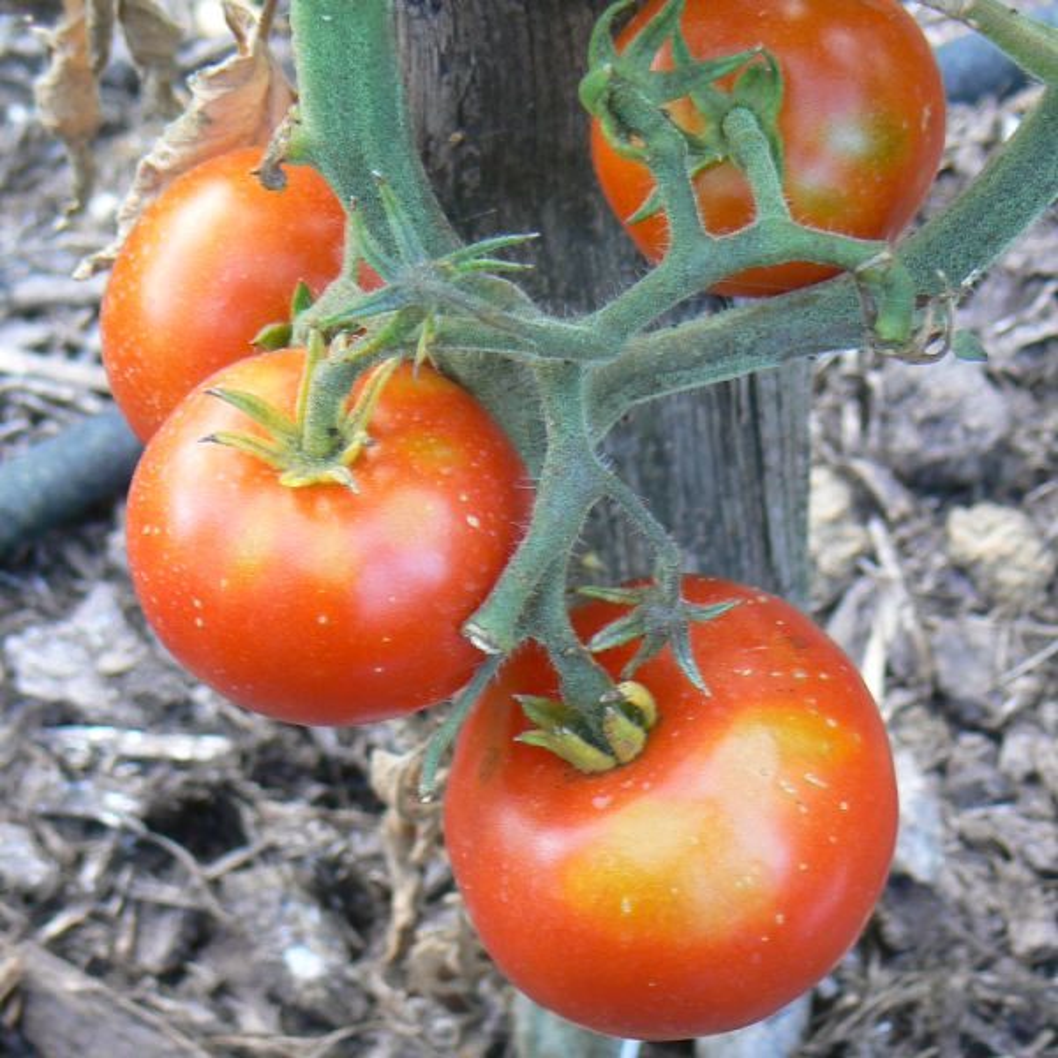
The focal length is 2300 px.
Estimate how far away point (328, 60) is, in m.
0.321
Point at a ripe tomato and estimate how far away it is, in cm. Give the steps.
Pixel: (681, 831)
Endpoints: (491, 951), (875, 707)
Size in the image = √((875 - 491)² + (951 - 707)²) = 455 px
Actual size ≈ 6.8 cm
Depth = focal length × actual size / size in the image = 2300 × 6.8 / 455 = 34.4 cm
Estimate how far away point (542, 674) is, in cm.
36.0
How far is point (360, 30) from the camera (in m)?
0.320
